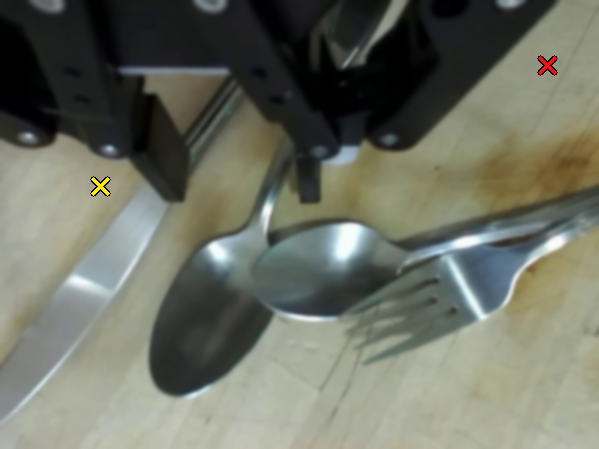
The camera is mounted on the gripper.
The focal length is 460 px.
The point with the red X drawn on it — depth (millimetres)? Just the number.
178
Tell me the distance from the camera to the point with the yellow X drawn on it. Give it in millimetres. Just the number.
208
